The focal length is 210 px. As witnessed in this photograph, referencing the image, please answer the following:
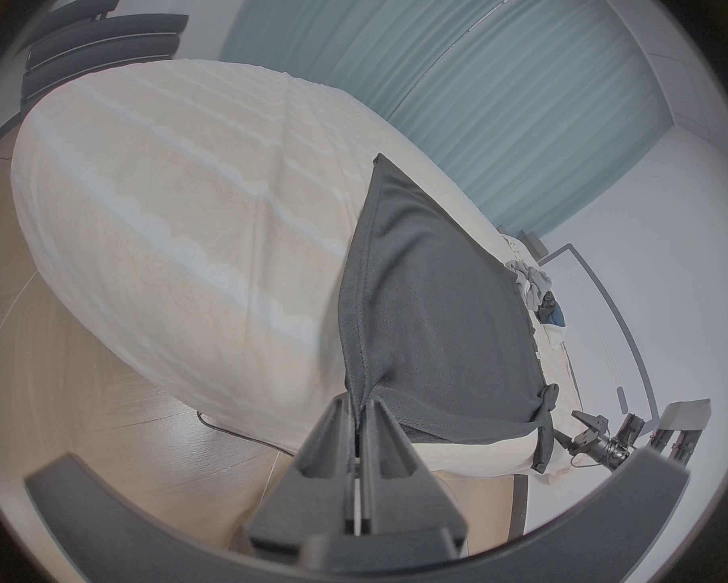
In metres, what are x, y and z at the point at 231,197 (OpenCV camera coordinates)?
(-0.094, -0.067, 0.123)

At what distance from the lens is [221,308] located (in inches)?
3.84

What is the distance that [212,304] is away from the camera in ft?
0.31

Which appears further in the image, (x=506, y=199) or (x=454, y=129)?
(x=506, y=199)

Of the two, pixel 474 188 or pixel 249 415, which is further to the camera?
pixel 474 188

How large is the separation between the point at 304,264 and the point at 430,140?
166.6 cm

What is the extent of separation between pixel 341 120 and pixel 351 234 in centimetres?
43.5

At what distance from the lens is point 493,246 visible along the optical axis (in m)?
0.77

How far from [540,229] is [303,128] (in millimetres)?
2248

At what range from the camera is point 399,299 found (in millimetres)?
183

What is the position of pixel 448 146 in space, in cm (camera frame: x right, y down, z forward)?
(63.6, -107.1, 128.3)

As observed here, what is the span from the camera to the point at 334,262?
6.16 inches

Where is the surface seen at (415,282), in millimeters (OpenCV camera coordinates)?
(53, -9, 211)

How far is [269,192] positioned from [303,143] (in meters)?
0.14

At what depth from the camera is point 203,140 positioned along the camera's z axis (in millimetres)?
126

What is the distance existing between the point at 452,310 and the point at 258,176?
0.24 meters

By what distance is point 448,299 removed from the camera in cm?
23.8

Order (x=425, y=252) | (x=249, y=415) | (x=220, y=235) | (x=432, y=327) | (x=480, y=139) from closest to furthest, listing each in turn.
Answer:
(x=220, y=235)
(x=249, y=415)
(x=432, y=327)
(x=425, y=252)
(x=480, y=139)

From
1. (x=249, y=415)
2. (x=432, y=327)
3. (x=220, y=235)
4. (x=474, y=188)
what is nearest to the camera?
(x=220, y=235)

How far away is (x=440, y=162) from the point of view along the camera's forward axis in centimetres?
137.4

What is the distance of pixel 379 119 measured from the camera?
867 millimetres

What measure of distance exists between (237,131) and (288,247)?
16.1 cm

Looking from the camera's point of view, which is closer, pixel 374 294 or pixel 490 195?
pixel 374 294
